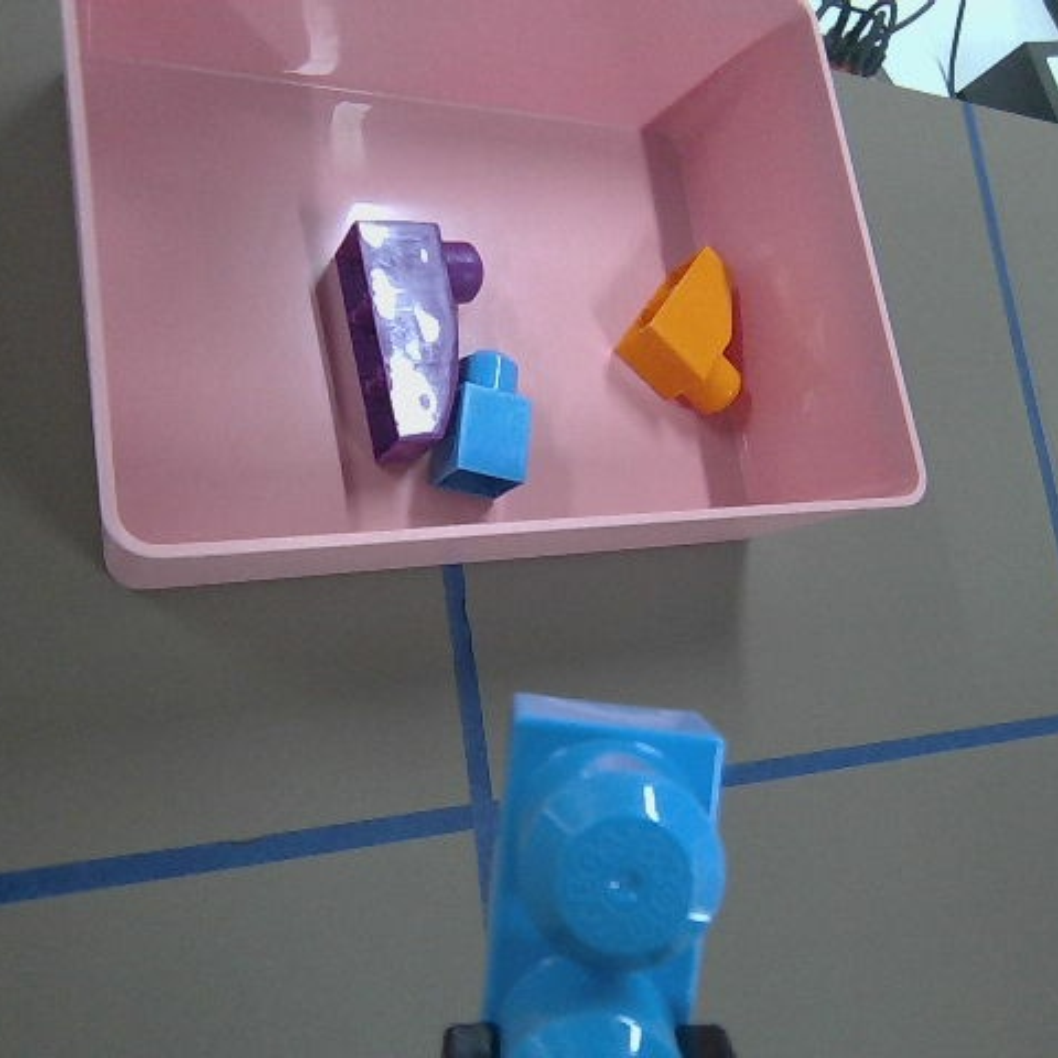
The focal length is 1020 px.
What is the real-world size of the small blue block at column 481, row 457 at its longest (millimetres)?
60 mm.
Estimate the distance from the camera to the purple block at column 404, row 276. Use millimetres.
I'd say 422 mm.
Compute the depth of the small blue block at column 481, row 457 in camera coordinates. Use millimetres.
About 418 mm.
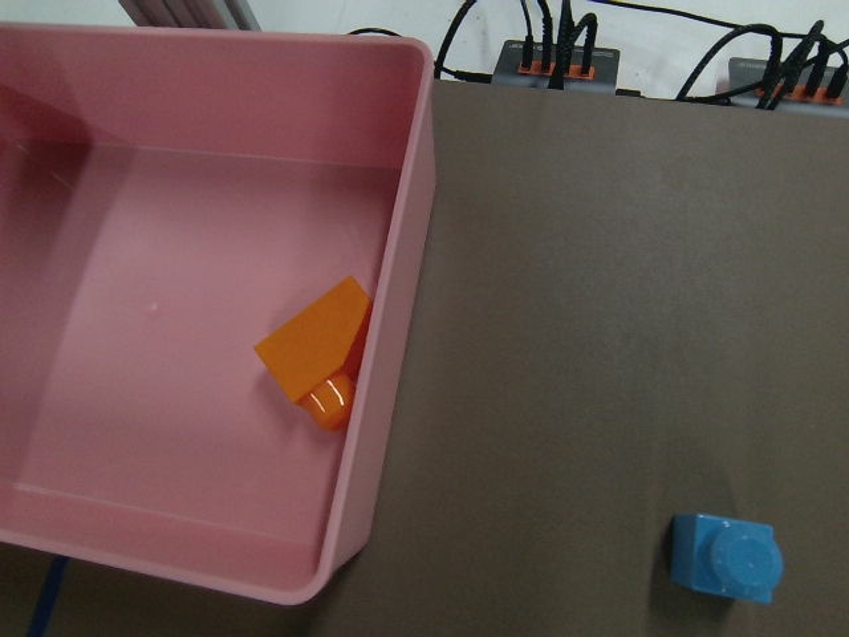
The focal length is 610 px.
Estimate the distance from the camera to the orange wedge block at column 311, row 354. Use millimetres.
I'd say 311 mm.
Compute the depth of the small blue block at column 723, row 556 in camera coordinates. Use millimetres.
About 243 mm.
